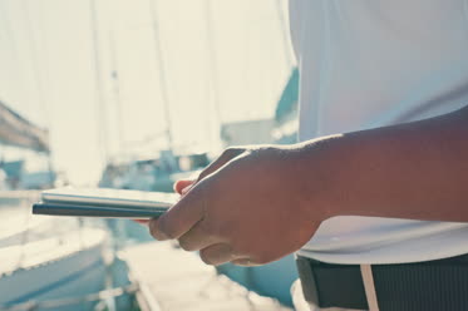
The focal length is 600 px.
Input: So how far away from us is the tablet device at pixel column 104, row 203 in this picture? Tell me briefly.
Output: 55.9 cm from the camera.
